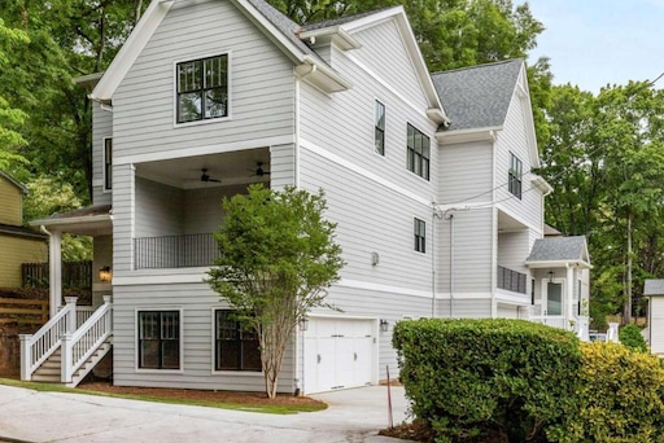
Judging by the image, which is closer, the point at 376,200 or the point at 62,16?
the point at 376,200

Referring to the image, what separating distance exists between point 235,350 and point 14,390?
4906 millimetres

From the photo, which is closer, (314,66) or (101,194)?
(314,66)

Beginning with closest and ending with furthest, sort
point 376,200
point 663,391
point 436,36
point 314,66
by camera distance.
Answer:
point 663,391 < point 314,66 < point 376,200 < point 436,36

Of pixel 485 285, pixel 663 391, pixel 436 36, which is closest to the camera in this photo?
pixel 663 391

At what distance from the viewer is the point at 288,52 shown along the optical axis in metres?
15.6

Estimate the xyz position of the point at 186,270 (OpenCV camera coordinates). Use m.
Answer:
(-3.35, 1.12, 16.41)

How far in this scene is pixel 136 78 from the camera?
17505mm

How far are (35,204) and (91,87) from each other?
43.3ft

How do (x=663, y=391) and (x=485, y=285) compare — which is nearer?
(x=663, y=391)

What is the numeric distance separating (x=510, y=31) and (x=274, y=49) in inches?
888

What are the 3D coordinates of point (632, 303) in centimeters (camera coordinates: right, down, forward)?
(2256, 618, 5428)

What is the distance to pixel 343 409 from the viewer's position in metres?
13.3

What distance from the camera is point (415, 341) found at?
30.2ft

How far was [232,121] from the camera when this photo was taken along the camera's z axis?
16.3 m

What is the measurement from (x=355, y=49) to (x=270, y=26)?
336 cm

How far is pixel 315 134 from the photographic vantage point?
53.7 feet

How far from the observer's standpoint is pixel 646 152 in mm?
41995

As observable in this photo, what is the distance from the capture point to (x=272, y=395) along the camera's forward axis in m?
14.7

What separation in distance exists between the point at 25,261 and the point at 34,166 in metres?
6.81

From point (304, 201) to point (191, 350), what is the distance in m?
4.62

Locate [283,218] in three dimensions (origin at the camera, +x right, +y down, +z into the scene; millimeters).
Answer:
(-949, -64, 13957)

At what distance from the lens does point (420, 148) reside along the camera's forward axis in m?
22.7
